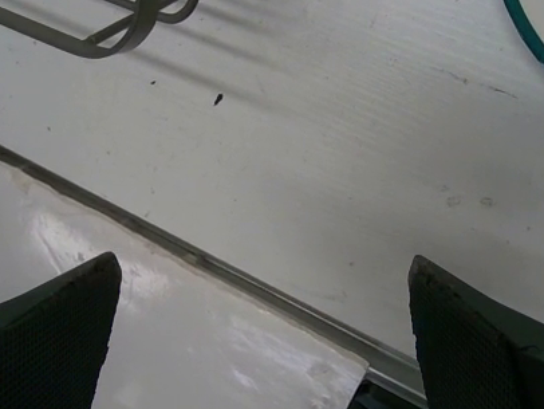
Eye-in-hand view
> Please tell me the depth of the spot at pixel column 267, row 279 as seen from the camera.
(A) 32 centimeters
(B) 15 centimeters
A
> Does the spot at pixel column 499, row 19 appear deeper in the image than the spot at pixel column 409, row 197?
(A) Yes
(B) No
B
> Let me check the distance from the spot at pixel column 499, row 19 to the spot at pixel column 59, row 173.
(A) 13 centimeters
(B) 9 centimeters
(C) 29 centimeters
(D) 20 centimeters
C
> Measured from the camera, is the spot at pixel column 59, row 173 farther than the spot at pixel column 35, row 321?
(A) No
(B) Yes
B
